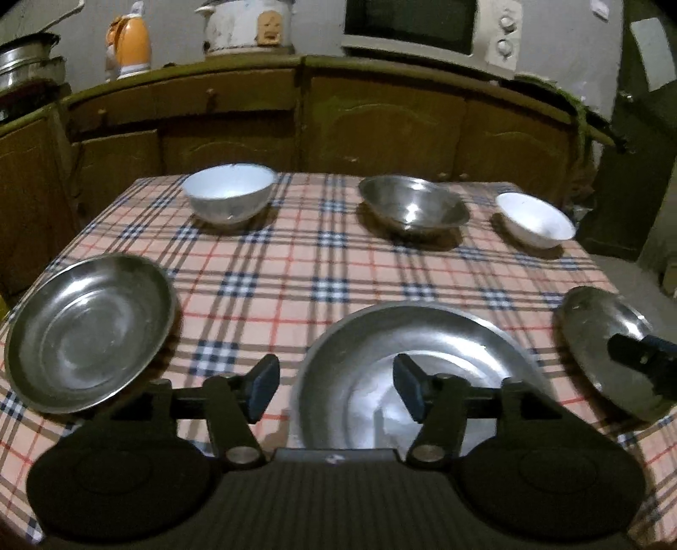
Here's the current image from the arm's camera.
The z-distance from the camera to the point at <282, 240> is 39.9 cm.
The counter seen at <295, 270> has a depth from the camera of 35.6 cm.
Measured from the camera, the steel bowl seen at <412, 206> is 48.0 cm away.
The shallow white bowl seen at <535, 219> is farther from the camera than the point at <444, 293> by 14.7 cm.
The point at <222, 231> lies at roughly 40.7 cm from the camera.
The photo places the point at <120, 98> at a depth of 56.9 cm.
